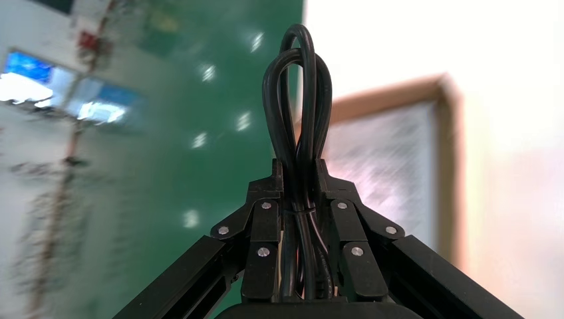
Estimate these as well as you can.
Input: What's the length of the vector from the box at (447,100) to the point at (547,162)?
Output: That's roughly 9.9 cm.
Input: Kindly provide the distance between the point at (439,273) and the point at (505,199).
Output: The distance is about 21.7 cm.
Input: The box at (447,100) is how far from the camera?
Output: Its depth is about 29.3 cm.
Input: Checking: how far is the point at (330,183) from my camera right now?
Output: Somewhere near 14.4 cm.
